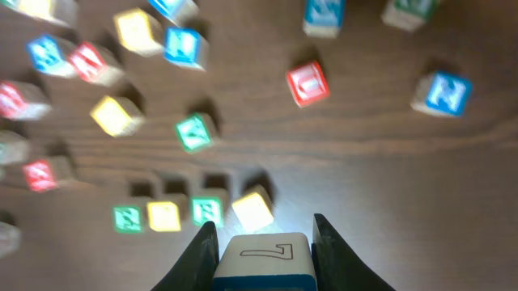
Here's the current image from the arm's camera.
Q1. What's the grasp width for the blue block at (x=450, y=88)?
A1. 3.2 cm

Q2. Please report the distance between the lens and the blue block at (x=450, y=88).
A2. 22.2 cm

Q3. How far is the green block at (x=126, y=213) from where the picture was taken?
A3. 27.8 cm

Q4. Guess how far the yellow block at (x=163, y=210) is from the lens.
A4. 27.2 cm

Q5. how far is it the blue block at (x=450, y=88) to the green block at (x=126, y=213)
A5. 33.2 cm

